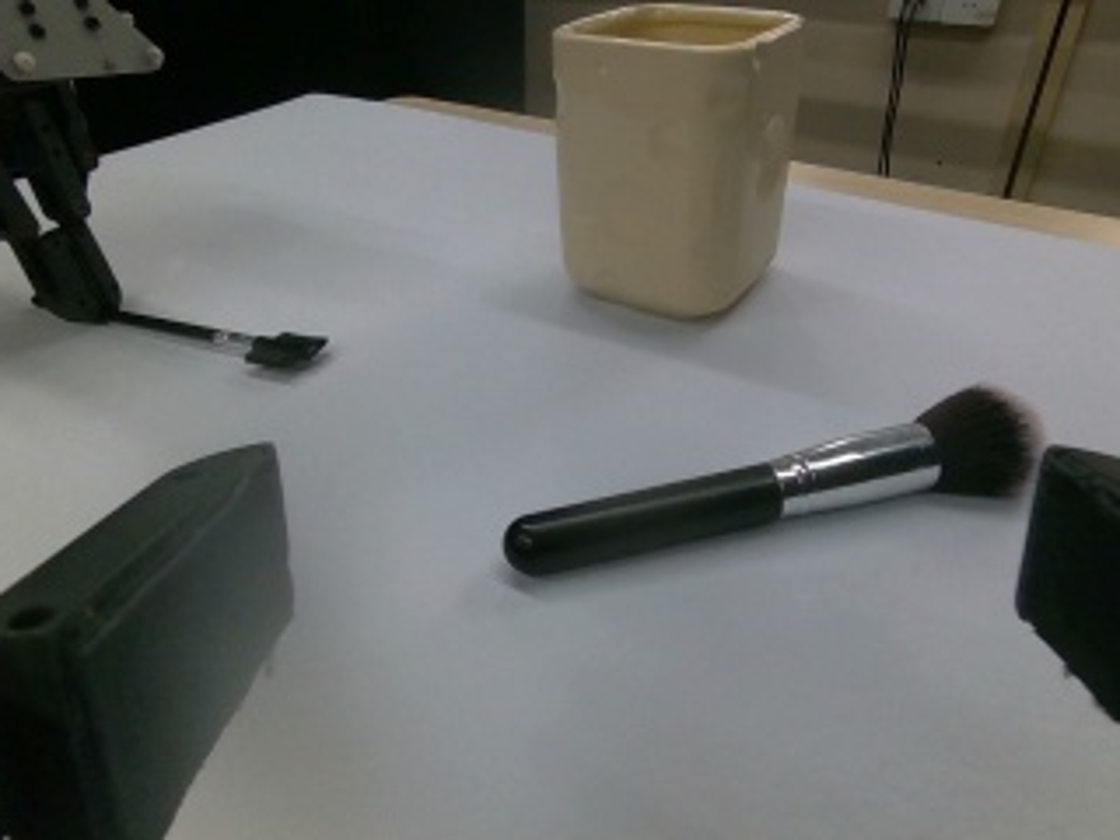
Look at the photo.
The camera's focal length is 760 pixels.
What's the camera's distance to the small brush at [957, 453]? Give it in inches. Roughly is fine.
9 in
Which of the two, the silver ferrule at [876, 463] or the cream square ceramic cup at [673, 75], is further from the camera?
the cream square ceramic cup
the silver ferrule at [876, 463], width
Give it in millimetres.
19 mm
